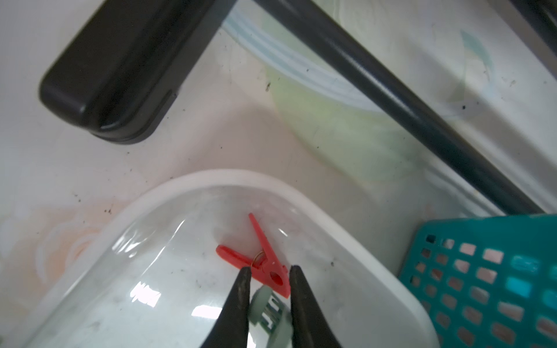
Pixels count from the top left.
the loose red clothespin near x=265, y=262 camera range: 127 millimetres
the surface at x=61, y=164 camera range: 113 millimetres
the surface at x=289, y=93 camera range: 145 millimetres
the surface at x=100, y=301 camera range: 115 millimetres
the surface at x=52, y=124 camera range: 113 millimetres
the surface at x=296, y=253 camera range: 141 millimetres
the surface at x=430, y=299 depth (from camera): 129 millimetres
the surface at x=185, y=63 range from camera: 119 millimetres
